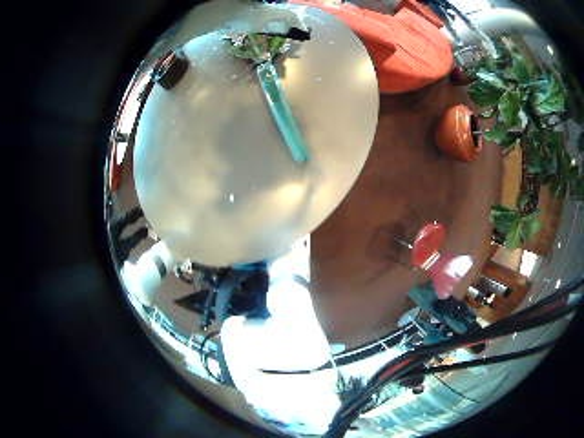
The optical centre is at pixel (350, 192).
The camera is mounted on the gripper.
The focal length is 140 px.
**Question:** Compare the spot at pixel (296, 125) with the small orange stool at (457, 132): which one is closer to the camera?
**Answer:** The spot at pixel (296, 125), I think.

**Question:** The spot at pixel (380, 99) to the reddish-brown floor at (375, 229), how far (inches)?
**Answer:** About 51.7 inches, straight-line.

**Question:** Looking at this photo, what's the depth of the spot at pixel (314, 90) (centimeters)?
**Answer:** About 28.5 centimeters.

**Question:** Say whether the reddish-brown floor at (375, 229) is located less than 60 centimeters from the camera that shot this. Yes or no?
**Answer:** no

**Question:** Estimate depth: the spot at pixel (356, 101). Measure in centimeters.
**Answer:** Maybe 32.7 centimeters.

